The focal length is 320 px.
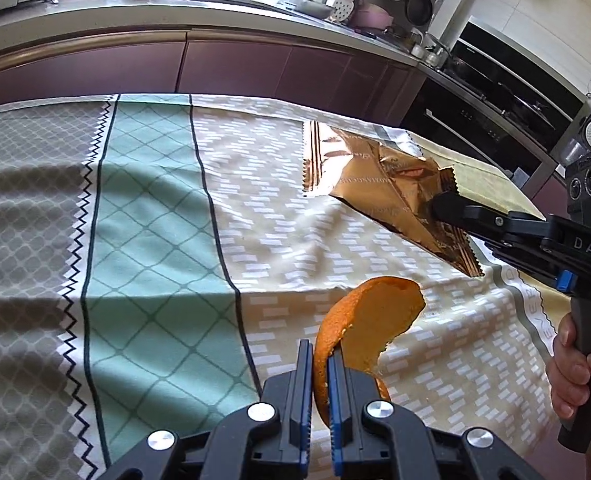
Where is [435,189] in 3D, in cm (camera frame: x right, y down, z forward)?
(8.5, -3.2, 18.3)

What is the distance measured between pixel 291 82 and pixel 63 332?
923 millimetres

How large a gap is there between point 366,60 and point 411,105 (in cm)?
59.2

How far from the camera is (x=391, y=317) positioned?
5.26 inches

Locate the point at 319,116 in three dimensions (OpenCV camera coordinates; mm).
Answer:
(30, -167, 415)

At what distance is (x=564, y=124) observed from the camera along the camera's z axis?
4.322 ft

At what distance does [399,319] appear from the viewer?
0.136m

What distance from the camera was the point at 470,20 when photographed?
4.932 feet

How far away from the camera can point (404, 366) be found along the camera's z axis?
18.3 cm

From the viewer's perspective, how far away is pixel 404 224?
0.528ft

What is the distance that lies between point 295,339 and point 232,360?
0.039 metres

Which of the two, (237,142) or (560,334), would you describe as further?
(237,142)

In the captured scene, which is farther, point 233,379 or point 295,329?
point 295,329

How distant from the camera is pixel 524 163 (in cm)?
135.1

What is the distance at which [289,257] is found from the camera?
218 mm

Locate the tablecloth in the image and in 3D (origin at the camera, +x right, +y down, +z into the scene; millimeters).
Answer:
(146, 251), at (-91, 6, 183)

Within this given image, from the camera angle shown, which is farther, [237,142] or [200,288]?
[237,142]

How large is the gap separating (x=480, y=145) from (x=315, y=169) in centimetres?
169.7
